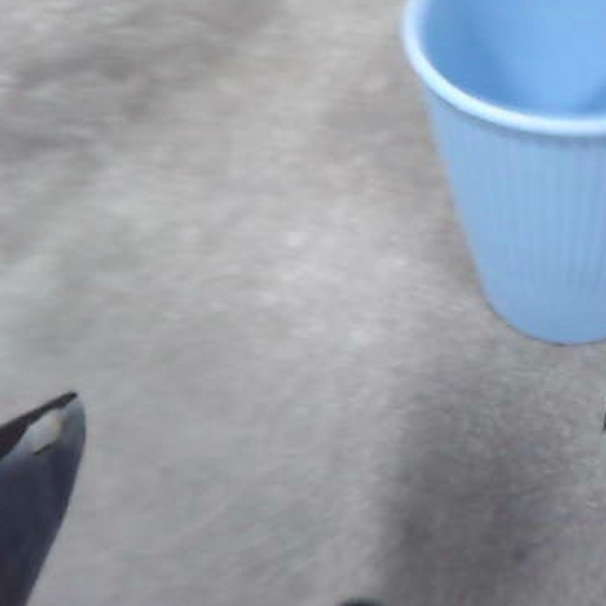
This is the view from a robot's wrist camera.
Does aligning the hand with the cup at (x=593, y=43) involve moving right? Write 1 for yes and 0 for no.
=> 1
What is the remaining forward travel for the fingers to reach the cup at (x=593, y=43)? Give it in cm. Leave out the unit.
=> 10.3
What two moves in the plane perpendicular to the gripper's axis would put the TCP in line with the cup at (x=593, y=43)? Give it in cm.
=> 6.9 right; 5.6 up
